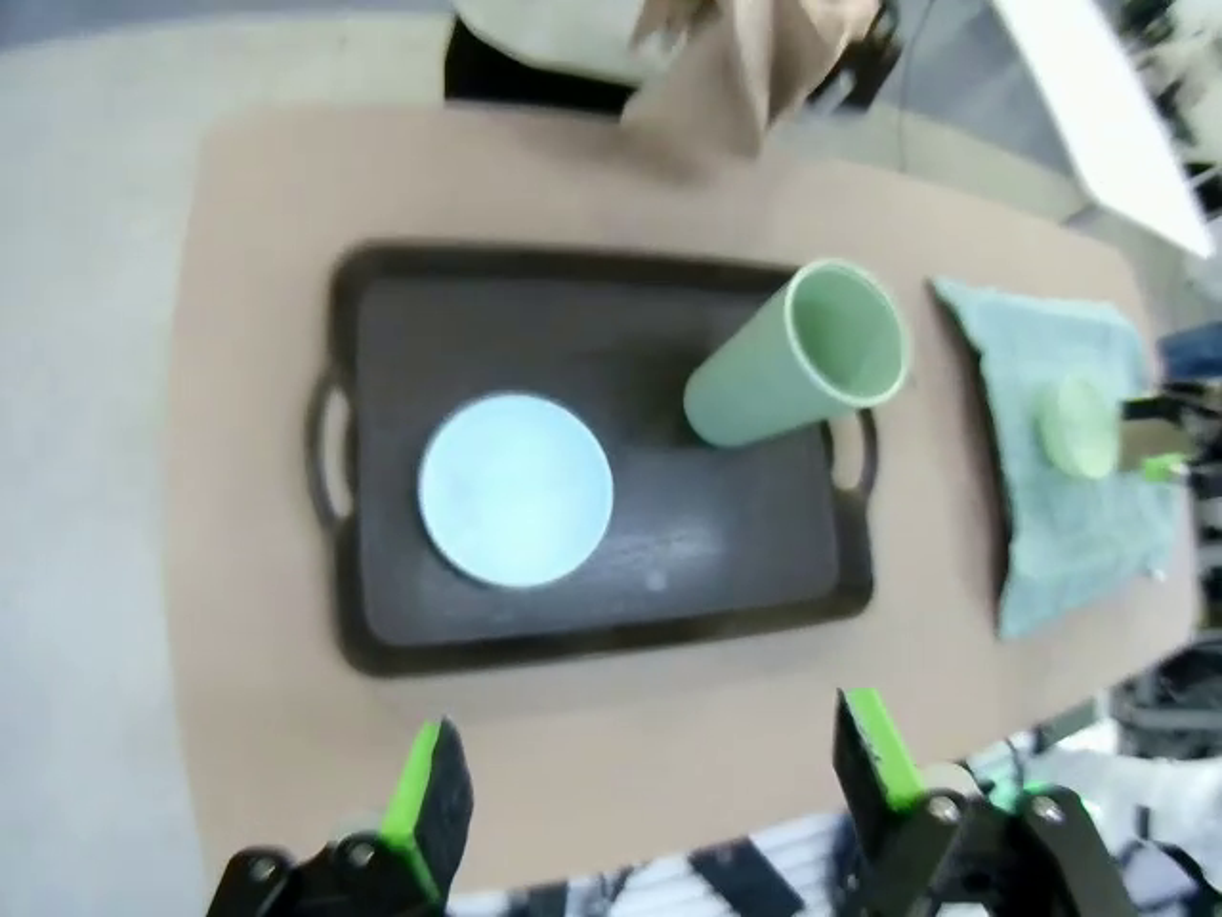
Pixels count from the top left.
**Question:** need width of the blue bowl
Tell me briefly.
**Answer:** The span of the blue bowl from edge to edge is 0.121 meters.

